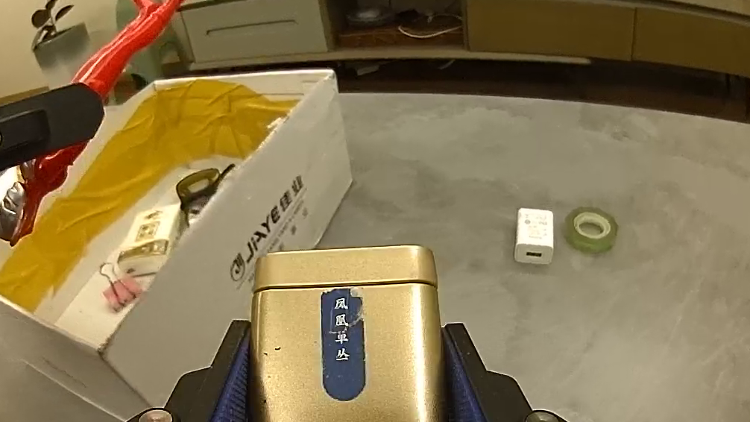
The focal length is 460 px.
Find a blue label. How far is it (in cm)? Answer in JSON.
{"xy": [343, 369], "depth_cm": 9.9}
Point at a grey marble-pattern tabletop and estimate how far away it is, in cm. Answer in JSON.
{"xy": [686, 354], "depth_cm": 24.8}
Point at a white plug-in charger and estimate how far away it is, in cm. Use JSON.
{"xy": [534, 235], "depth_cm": 34.0}
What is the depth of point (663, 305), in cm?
28.5
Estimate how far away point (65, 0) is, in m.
2.10
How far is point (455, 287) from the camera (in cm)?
34.2
